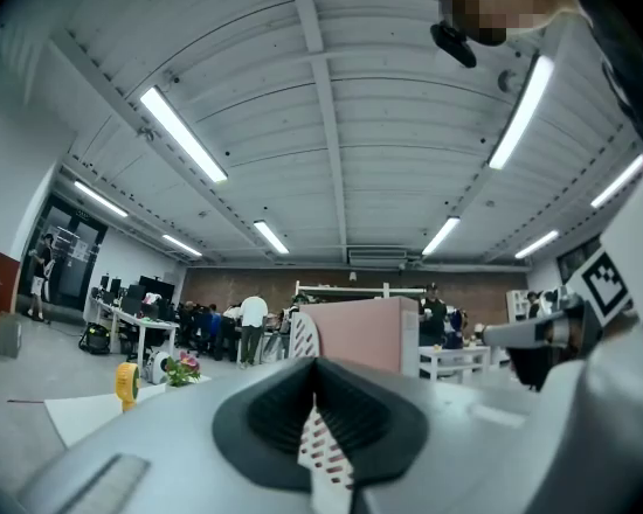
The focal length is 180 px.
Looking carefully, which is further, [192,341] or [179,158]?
[192,341]

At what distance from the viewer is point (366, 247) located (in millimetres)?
3773

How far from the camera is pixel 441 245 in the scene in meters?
3.55

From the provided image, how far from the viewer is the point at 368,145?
1784mm

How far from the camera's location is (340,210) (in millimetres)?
2601

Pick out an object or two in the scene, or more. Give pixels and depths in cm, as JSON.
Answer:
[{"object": "white perforated holder", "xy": [301, 334], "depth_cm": 34.4}]

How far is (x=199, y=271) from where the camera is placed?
4.62 meters

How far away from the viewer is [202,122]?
1419mm

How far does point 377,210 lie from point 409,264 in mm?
1829

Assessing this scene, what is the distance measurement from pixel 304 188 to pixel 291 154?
580 mm

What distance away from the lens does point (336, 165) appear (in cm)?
183.8

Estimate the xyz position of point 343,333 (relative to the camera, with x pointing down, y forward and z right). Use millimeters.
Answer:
(121, 264, 35)

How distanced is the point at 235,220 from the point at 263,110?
2.11 metres

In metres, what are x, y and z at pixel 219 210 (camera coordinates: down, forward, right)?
(-0.807, 2.680, -1.711)

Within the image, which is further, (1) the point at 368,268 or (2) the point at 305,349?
(1) the point at 368,268

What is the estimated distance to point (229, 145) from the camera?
174.8 centimetres

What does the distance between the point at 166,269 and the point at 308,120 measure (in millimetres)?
5481

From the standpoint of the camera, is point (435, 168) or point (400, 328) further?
point (435, 168)
